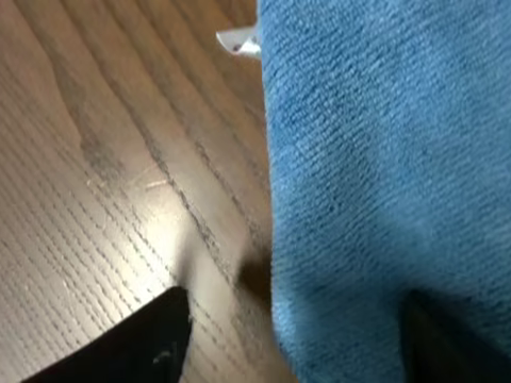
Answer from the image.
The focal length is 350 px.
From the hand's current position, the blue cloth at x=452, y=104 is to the right.
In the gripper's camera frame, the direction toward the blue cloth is up.
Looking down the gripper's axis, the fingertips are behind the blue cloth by 2.3 cm.
